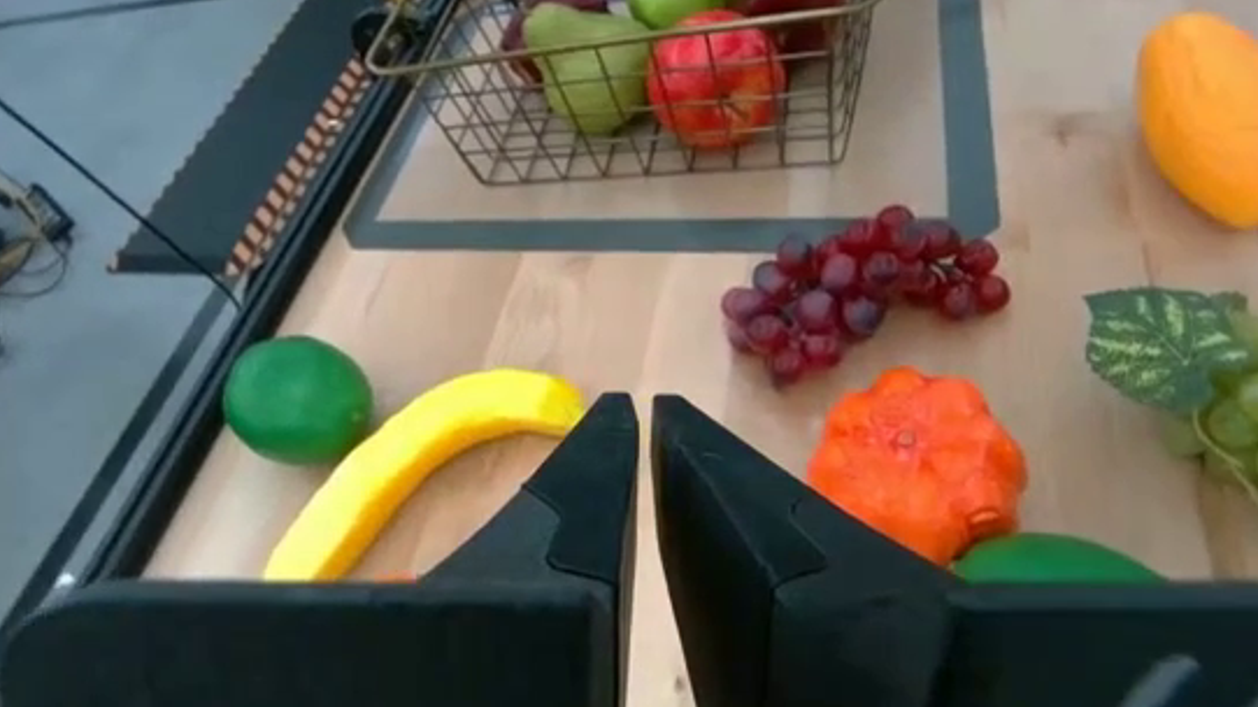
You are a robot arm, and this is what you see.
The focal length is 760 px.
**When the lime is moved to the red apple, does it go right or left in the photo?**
right

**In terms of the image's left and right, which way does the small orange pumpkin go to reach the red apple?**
left

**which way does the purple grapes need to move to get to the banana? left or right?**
left

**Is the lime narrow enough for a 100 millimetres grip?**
yep

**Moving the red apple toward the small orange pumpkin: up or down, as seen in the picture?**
down

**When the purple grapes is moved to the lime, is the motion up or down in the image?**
down

